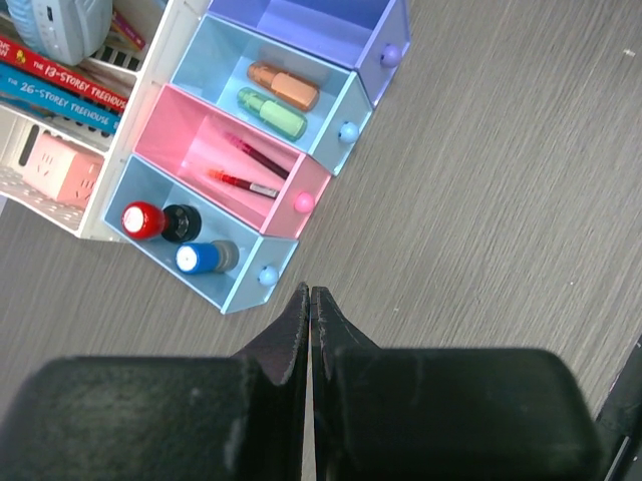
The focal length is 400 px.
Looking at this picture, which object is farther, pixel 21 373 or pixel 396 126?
pixel 21 373

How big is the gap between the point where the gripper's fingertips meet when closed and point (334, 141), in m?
0.220

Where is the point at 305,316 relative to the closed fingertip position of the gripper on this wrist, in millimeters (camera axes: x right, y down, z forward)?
(-1, 2, -41)

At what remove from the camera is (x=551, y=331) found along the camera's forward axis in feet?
1.045

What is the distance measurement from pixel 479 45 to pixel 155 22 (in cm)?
32.9

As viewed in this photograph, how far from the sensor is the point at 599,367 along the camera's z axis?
1.005ft

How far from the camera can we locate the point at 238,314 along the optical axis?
407mm

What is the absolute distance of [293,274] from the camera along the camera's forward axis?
0.391 metres

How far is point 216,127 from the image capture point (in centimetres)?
42.0

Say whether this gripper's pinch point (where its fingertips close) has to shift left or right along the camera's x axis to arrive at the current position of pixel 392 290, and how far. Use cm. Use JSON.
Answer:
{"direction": "right", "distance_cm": 6.8}

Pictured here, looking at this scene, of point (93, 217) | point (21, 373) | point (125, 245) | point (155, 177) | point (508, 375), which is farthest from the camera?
point (21, 373)

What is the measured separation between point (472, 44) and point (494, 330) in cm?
25.6

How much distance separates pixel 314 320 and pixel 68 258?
1.606 ft

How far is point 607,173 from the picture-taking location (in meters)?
0.315

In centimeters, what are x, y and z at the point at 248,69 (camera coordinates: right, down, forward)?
(-7.7, -18.0, 40.8)

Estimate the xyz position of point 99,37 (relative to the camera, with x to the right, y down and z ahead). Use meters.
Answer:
(-0.207, -0.191, 0.362)

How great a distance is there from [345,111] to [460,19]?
149mm

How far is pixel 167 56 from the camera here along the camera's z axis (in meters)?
0.372

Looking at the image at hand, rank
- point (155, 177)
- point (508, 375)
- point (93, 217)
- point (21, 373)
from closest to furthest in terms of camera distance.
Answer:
point (508, 375) < point (93, 217) < point (155, 177) < point (21, 373)

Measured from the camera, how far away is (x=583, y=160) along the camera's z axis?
0.321m

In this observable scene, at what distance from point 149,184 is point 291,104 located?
0.168 meters

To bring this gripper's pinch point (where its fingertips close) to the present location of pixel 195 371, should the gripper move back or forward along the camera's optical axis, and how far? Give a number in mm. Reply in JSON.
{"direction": "back", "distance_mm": 116}

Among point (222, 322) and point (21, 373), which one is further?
point (21, 373)

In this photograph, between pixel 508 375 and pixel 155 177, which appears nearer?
pixel 508 375

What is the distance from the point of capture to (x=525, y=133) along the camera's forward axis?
1.102 feet

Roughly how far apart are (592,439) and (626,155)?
1.211ft

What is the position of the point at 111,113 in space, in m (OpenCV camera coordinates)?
(-0.237, -0.145, 0.440)
